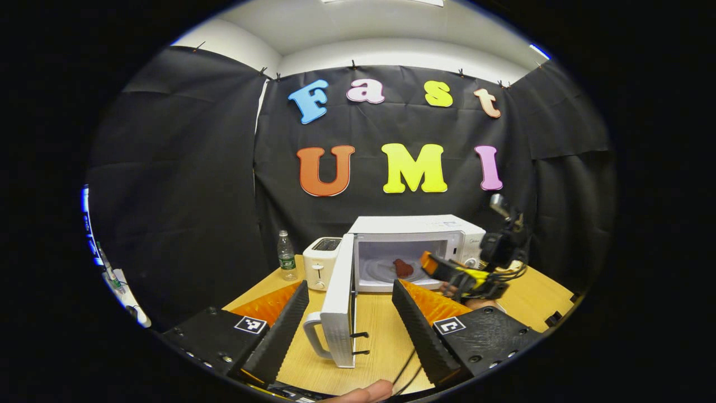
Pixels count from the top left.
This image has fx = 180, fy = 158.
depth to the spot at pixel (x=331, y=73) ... 35.4 inches
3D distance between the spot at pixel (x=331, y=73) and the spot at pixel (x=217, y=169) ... 38.8 inches
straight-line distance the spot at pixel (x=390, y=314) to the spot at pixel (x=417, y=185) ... 27.3 inches
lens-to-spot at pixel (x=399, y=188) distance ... 35.0 inches
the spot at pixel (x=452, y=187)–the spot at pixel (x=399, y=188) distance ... 11.7 inches
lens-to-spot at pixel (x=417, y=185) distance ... 34.6 inches
